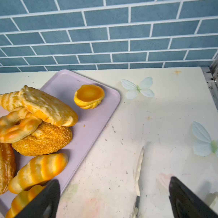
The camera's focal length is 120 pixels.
> Which has the larger distance to the camera, the loaf at pixel <48, 140> or the tray at pixel <89, 132>?
The tray is the farther one.
> Which has the larger distance to the camera, the spot at pixel <33, 10> or the spot at pixel <28, 67>?
The spot at pixel <28, 67> is the farther one.
> Which has the larger distance to the camera, the spot at pixel <173, 37> or the spot at pixel <69, 117>?
The spot at pixel <173, 37> is the farther one.
> Does the spot at pixel <89, 26> fall at a range of less than 20 centimeters from the camera? Answer yes or no.
No.
> Now find how far the spot at pixel <69, 117> is from the loaf at pixel <48, 140>. (in cm)
It comes to 7.1 centimeters.
> Distance from the tray at pixel <89, 132> to the spot at pixel <33, 10> (cm)?
Best guess: 34.6 centimeters.
> For this image, determine the depth of the spot at pixel <12, 106>. (in cm)
Depth: 36.1 centimeters.
> Guess how far the spot at pixel <171, 125> is from the lens. (in cm)
32.6 centimeters, roughly.
